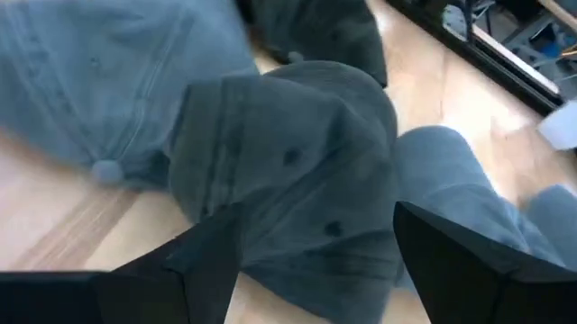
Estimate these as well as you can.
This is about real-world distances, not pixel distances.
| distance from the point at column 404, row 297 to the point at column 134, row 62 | 10.0 inches |
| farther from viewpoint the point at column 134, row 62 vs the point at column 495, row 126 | The point at column 495, row 126 |
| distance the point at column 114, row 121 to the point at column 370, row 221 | 6.2 inches |
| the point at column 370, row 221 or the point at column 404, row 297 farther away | The point at column 404, row 297 |
